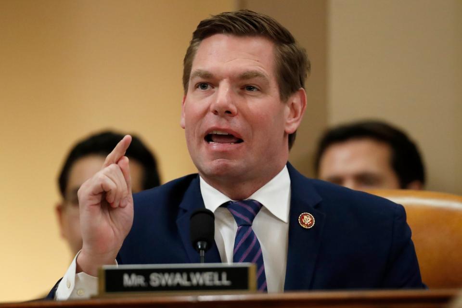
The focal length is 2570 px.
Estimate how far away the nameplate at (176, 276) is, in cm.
282.2
